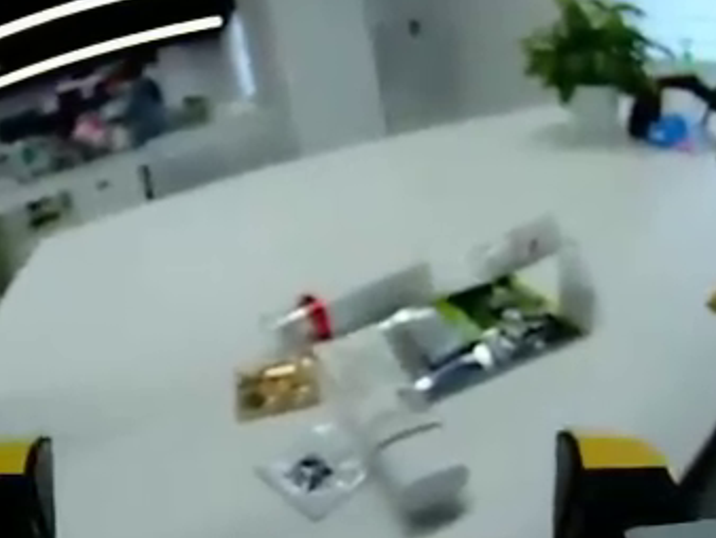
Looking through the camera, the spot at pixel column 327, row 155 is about four feet away.
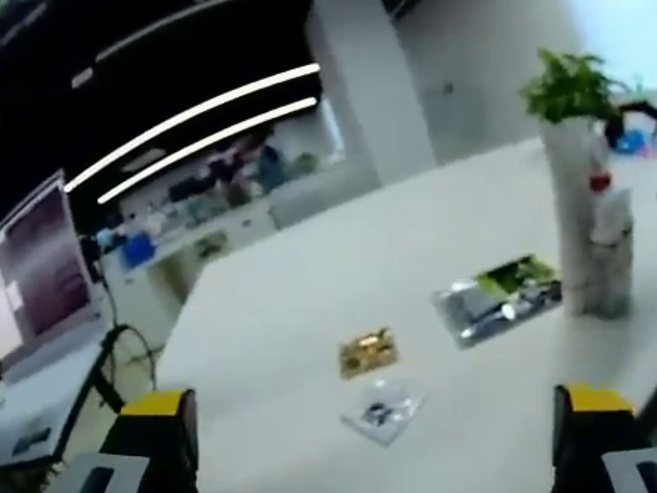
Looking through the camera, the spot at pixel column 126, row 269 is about eight feet away.
